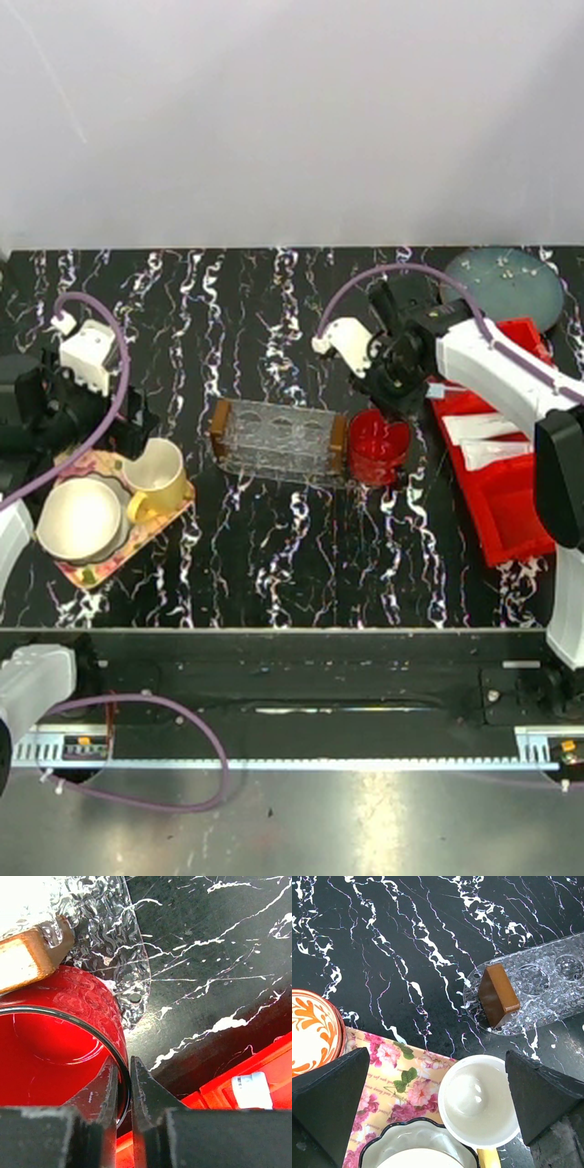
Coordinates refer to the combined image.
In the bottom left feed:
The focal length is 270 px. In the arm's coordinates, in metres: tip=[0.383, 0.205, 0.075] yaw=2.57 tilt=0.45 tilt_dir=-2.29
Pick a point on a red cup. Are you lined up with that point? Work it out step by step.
Red cup: pixel (29, 1059)
Where the gripper would land: (125, 1063)
Offset right in the picture ≈ -0.065 m
Offset up in the picture ≈ -0.018 m
Picture right, in the arm's axes = (cos(yaw), sin(yaw)) = (cos(2.57), sin(2.57)) = (-0.841, 0.541)
Picture up, in the arm's axes = (-sin(yaw), cos(yaw)) = (-0.541, -0.841)
Move = offset right × picture right + offset up × picture up = -0.065 × (-0.841, 0.541) + (-0.018) × (-0.541, -0.841) = (0.064, -0.020) m
Target = tip + move = (0.383, 0.205) + (0.064, -0.020) = (0.447, 0.185) m
Distance to move = √(0.064² + (-0.020)²) = 0.067 m
Lined up (within 0.02 m)? 0.067 ≥ 0.02, so no
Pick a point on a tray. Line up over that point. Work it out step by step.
Tray: pixel (105, 921)
Where the gripper would land: (125, 1063)
Offset right in the picture ≈ -0.009 m
Offset up in the picture ≈ 0.069 m
Picture right, in the arm's axes = (cos(yaw), sin(yaw)) = (cos(2.57), sin(2.57)) = (-0.841, 0.541)
Picture up, in the arm's axes = (-sin(yaw), cos(yaw)) = (-0.541, -0.841)
Move = offset right × picture right + offset up × picture up = -0.009 × (-0.841, 0.541) + 0.069 × (-0.541, -0.841) = (-0.030, -0.063) m
Target = tip + move = (0.383, 0.205) + (-0.030, -0.063) = (0.353, 0.142) m
Distance to move = √((-0.030)² + (-0.063)²) = 0.070 m
Lined up to begin with (within 0.02 m)? 0.070 ≥ 0.02, so no
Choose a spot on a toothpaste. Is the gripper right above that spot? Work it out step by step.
Toothpaste: pixel (251, 1089)
Where the gripper would land: (125, 1063)
Offset right in the picture ≈ 0.084 m
Offset up in the picture ≈ -0.032 m
Picture right, in the arm's axes = (cos(yaw), sin(yaw)) = (cos(2.57), sin(2.57)) = (-0.841, 0.541)
Picture up, in the arm's axes = (-sin(yaw), cos(yaw)) = (-0.541, -0.841)
Move = offset right × picture right + offset up × picture up = 0.084 × (-0.841, 0.541) + (-0.032) × (-0.541, -0.841) = (-0.053, 0.072) m
Target = tip + move = (0.383, 0.205) + (-0.053, 0.072) = (0.330, 0.277) m
Distance to move = √((-0.053)² + 0.072²) = 0.089 m
Lined up (within 0.02 m)? 0.089 ≥ 0.02, so no
